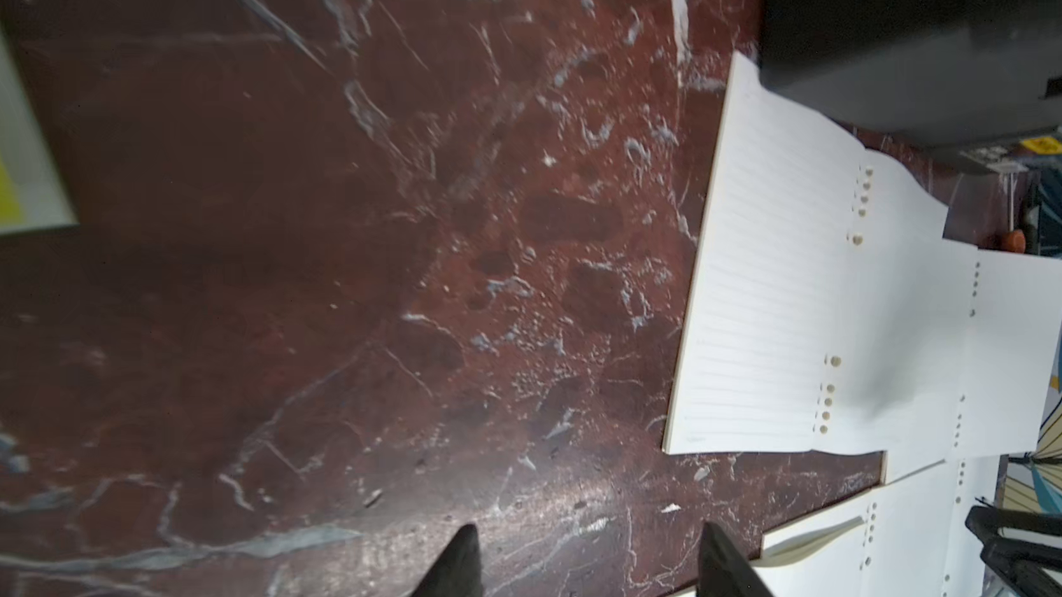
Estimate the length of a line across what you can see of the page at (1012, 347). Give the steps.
True size ≈ 21.2 cm
Opposite edges: (999, 453), (1024, 255)
Apparent size = √((1024 - 999)² + (453 - 255)²) = 200 px
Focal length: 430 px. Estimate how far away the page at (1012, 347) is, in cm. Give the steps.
Distance from the camera = focal length × true size / apparent size = 430 × 21.2 / 200 = 45.6 cm
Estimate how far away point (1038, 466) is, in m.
0.618
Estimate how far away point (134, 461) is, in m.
0.123
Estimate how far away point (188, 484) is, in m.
0.130
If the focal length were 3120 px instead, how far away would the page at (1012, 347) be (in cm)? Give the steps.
Distance from the camera = focal length × true size / apparent size = 3120 × 21.2 / 200 = 330.7 cm
